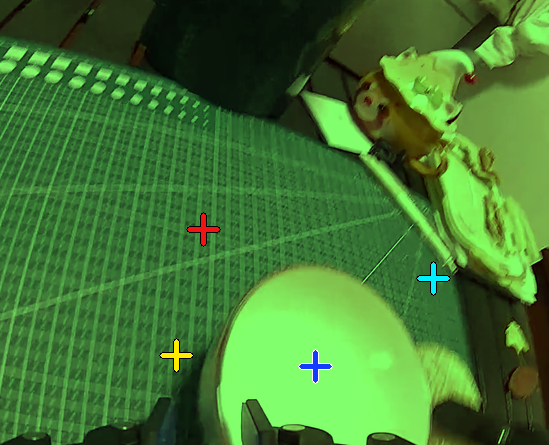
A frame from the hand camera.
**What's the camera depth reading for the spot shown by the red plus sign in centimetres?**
In camera coordinates, the spot shown by the red plus sign has a depth of 24.2 cm.

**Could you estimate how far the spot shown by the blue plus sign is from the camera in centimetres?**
From the lens, the spot shown by the blue plus sign is about 15.9 cm away.

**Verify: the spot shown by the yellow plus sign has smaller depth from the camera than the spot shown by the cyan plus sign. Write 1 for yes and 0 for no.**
1

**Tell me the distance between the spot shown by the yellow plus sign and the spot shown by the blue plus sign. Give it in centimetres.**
The real-world distance between the spot shown by the yellow plus sign and the spot shown by the blue plus sign is approximately 7.3 cm.

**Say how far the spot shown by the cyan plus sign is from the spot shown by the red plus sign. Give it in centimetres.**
The direct distance between the spot shown by the cyan plus sign and the spot shown by the red plus sign works out to 22.7 cm.

